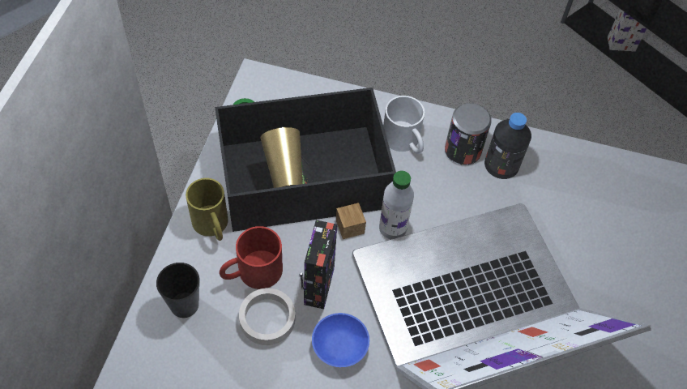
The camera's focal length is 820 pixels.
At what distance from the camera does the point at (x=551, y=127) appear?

Roughly 9 feet.

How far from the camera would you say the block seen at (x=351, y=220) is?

Roughly 5 feet.

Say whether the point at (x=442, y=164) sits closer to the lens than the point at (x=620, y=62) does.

Yes.

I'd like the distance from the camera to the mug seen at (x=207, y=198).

Roughly 5 feet.

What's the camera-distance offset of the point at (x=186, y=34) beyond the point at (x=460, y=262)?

Roughly 5 feet.

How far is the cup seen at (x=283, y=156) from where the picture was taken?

Roughly 5 feet.

